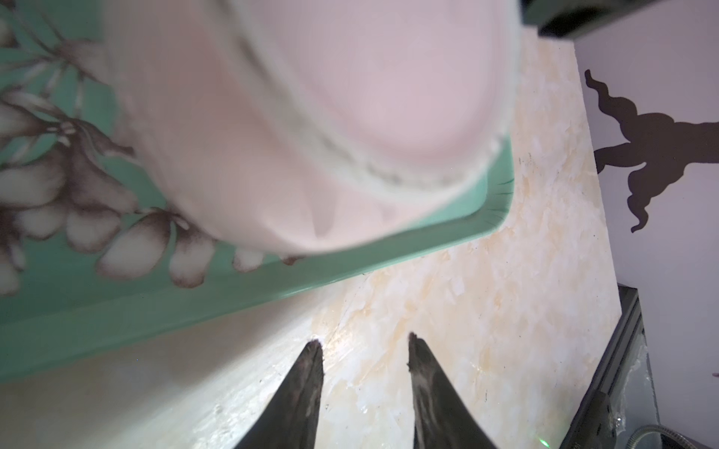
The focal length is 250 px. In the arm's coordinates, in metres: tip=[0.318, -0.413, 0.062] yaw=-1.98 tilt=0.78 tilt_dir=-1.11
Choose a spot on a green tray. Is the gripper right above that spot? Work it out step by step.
Green tray: at (71, 314)
Where the gripper would land: (316, 324)
Offset right in the image ≈ -0.091 m
Offset up in the image ≈ 0.018 m
Image right, in the arm's axes = (cos(yaw), sin(yaw)) = (cos(-1.98), sin(-1.98)) = (-0.398, -0.917)
Image up, in the arm's axes = (-sin(yaw), cos(yaw)) = (0.917, -0.398)
Move = offset right × image right + offset up × image up = -0.091 × (-0.398, -0.917) + 0.018 × (0.917, -0.398) = (0.053, 0.076) m
Target = tip + move = (0.318, -0.413) + (0.053, 0.076) = (0.371, -0.337) m
Distance to move = √(0.053² + 0.076²) = 0.093 m
Lined up (within 0.02 m)? 0.093 ≥ 0.02, so no
